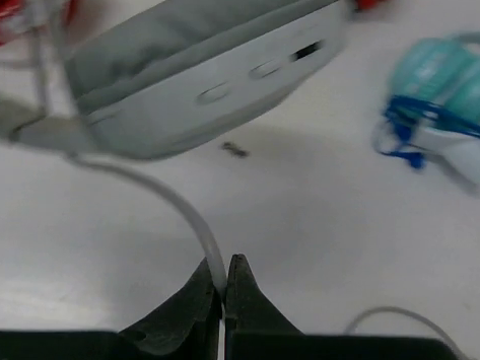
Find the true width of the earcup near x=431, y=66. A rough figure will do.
0.05 m.
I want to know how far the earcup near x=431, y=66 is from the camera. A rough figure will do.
0.39 m.
